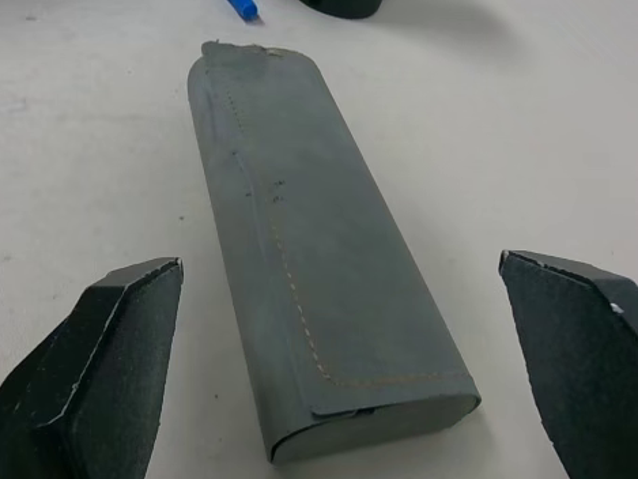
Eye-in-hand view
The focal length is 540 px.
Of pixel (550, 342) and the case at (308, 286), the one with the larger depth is the case at (308, 286).
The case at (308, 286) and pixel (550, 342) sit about 0.065 m from each other.
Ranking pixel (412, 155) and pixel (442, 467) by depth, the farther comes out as pixel (412, 155).
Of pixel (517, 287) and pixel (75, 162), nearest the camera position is pixel (517, 287).
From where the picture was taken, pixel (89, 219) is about 0.167 m away.
